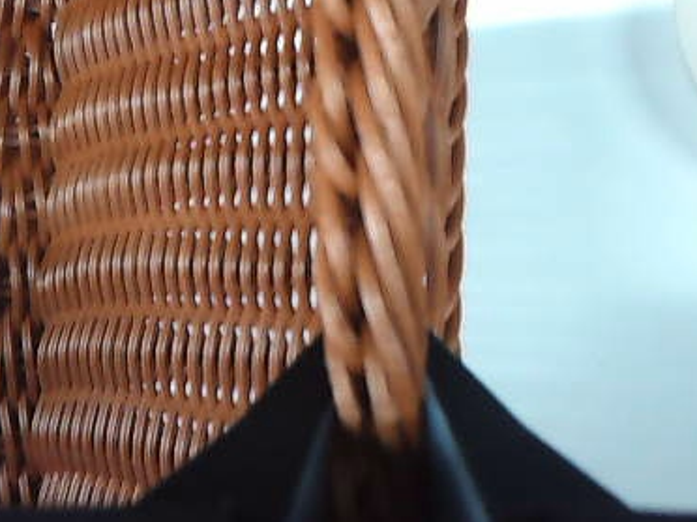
- I'd like the distance from the camera to the spot at (x=193, y=244). [centimetres] Round it.
- 21 cm
- Is the spot at (x=193, y=34) nearer to the camera than the spot at (x=609, y=122), or the other way round?
- The spot at (x=193, y=34)
- How far away does the spot at (x=306, y=433) sit from the point where this was shot? [centimetres] Round it.
- 10 cm
- which of the spot at (x=79, y=453) and the spot at (x=598, y=330) does the camera see from farther away
- The spot at (x=598, y=330)
- What distance separates the spot at (x=551, y=100) from the camera? [centimetres] Round it.
- 38 cm
